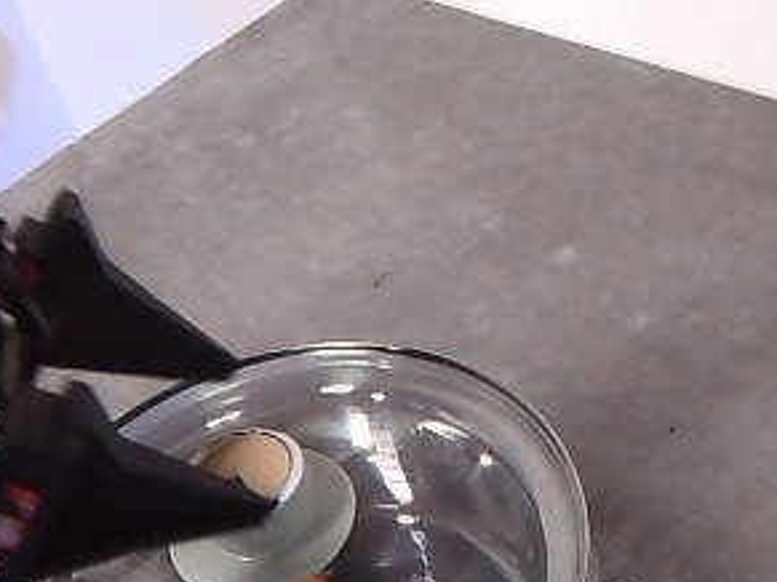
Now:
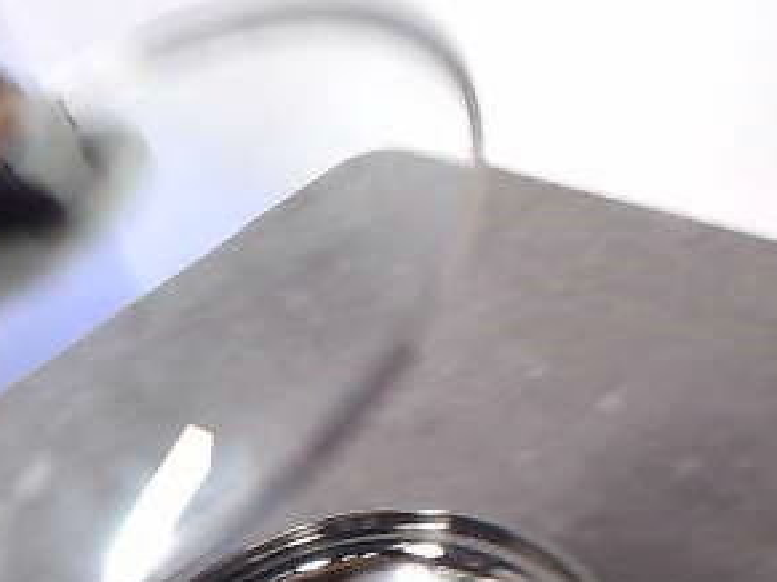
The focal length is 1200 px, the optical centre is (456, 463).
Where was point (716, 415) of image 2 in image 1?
[671, 267]
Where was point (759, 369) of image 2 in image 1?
[716, 221]
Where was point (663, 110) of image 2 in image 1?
out of view
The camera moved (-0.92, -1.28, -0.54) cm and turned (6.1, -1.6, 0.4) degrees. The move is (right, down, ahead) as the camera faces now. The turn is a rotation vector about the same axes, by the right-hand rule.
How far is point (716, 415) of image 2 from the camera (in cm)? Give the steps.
Match in image 1: (671, 267)
Lens distortion: small
With the camera's turn undone = (671, 267) rotated by (-6.1, 1.6, -0.4) degrees = (702, 394)
Parallax in y = 394 - 415 = -21 px
Pixels from centre = 394 - 463 = -69 px
Depth = (focal length * move down - pixels from centre * move ahead) / parallax = (1200 * (-1.28) - (-69) * (-0.54)) / (-21) = (-1536 - 37.26) / (-21) = -1573.26 / (-21) = 74.9 cm
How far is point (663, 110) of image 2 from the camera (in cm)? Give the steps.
Match in image 1: out of view, so can't triangulate
Estimated depth: about 86.8 cm
